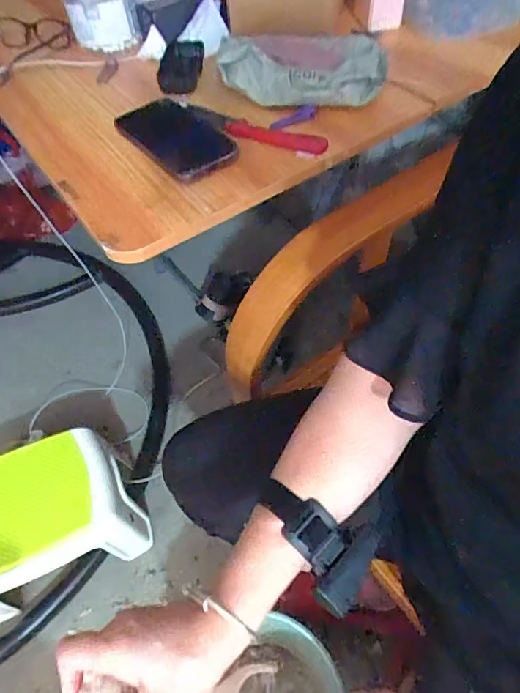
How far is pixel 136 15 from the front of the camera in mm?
643

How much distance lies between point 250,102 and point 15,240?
1.208 m

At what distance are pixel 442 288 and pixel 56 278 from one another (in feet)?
4.296

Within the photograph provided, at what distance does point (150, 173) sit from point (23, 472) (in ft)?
1.836

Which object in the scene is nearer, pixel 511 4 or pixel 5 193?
pixel 511 4

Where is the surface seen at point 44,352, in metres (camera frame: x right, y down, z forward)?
(-0.565, 0.016, 1.225)

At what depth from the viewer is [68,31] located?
0.712 metres

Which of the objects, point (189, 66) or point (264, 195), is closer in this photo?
point (264, 195)

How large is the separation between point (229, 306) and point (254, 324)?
493 millimetres

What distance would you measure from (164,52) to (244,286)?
52.6 cm

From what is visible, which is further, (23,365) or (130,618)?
(23,365)

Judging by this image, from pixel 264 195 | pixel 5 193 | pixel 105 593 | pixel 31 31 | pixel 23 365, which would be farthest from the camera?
pixel 5 193

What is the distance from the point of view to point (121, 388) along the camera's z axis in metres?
1.134

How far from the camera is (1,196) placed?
1459 millimetres

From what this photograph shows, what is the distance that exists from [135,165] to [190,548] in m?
0.701

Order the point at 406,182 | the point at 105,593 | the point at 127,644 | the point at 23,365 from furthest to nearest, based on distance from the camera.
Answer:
the point at 23,365 → the point at 105,593 → the point at 406,182 → the point at 127,644

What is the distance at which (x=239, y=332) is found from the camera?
2.099 feet

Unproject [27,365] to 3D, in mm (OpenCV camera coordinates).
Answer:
(-602, 48, 1210)

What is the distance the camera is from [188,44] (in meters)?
0.665

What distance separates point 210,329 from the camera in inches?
48.51

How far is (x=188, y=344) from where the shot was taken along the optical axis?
1.244 meters

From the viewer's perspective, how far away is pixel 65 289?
4.393 feet

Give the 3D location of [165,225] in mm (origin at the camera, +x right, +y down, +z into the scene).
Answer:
(-93, -120, 464)
